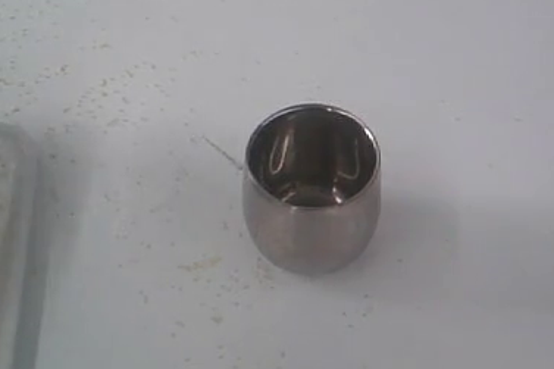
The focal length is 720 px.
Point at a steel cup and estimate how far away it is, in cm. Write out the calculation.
Location: (310, 187)
Edges: (310, 103), (310, 275)
Apparent size = 275 - 103 = 172 px
Real size ≈ 9.3 cm
Distance = focal length * real size / apparent size = 720 * 9.3 / 172 = 38.9 cm
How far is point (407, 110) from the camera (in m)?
0.478
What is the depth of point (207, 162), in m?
0.457
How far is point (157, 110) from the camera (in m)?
0.479
